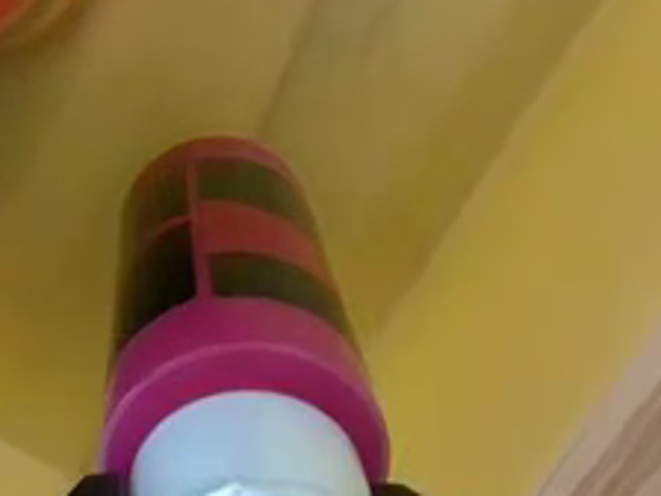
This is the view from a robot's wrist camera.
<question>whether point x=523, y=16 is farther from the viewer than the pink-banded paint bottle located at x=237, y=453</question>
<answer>yes</answer>
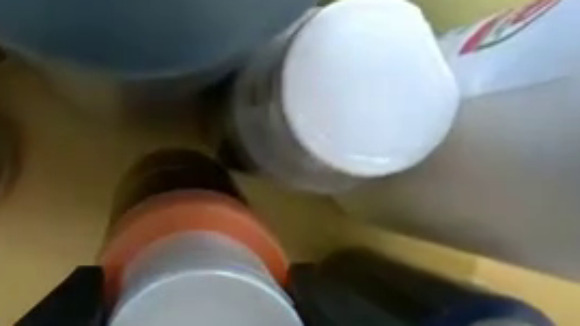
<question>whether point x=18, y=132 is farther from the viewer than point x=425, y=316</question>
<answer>yes</answer>
